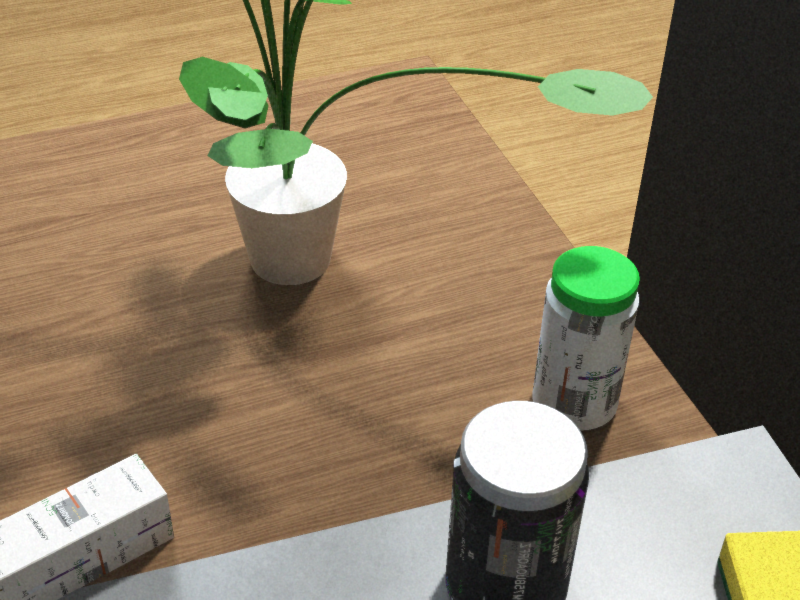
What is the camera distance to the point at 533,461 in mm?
674

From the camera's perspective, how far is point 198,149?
43.30 inches

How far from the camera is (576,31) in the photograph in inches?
99.20

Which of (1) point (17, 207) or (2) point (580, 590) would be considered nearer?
(2) point (580, 590)

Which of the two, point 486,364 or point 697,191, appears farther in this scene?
point 697,191

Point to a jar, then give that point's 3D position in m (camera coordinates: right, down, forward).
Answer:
(586, 334), at (0.119, 0.022, 0.799)

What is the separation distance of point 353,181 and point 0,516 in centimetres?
41.8

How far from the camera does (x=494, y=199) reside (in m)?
1.056

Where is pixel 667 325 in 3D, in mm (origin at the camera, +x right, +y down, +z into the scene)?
(318, 30, 1493)

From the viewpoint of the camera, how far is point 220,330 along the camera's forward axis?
93.4 centimetres

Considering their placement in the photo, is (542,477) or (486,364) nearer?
(542,477)

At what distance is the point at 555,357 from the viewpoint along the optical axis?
0.825 metres

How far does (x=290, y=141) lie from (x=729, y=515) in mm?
377

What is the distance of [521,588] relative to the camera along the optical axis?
70.9 cm

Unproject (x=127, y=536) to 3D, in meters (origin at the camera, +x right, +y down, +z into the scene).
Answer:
(-0.166, 0.144, 0.765)

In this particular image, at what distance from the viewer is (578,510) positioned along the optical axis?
68.6 cm

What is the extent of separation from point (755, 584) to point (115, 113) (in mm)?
1773

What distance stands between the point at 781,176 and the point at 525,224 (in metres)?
0.322
